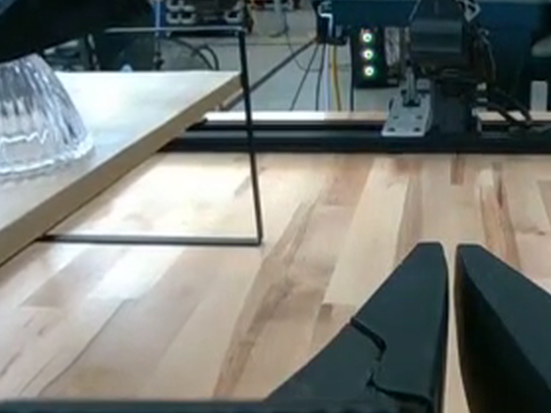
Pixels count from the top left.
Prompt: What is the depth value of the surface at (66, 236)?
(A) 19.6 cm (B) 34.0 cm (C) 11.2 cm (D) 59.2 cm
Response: (D)

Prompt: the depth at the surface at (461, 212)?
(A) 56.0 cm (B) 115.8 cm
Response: (A)

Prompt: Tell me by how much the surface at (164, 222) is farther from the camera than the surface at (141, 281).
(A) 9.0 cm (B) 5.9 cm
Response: (A)

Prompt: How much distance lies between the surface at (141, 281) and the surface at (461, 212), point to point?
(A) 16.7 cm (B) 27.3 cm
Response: (B)

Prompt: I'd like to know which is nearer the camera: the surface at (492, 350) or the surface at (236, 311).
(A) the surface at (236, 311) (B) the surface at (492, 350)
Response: (B)

